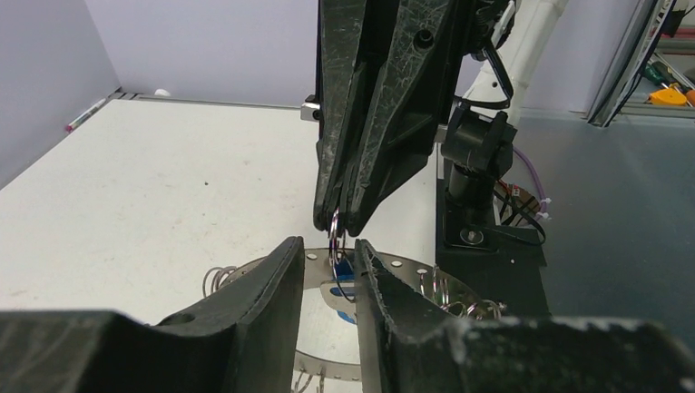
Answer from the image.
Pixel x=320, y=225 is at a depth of 14.8 centimeters.
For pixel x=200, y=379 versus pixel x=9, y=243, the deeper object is pixel x=9, y=243.
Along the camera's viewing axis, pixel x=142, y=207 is 59.2 centimeters out.
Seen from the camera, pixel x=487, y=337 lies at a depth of 3.2 centimeters.
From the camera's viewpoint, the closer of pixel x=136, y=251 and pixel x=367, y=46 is pixel x=367, y=46.
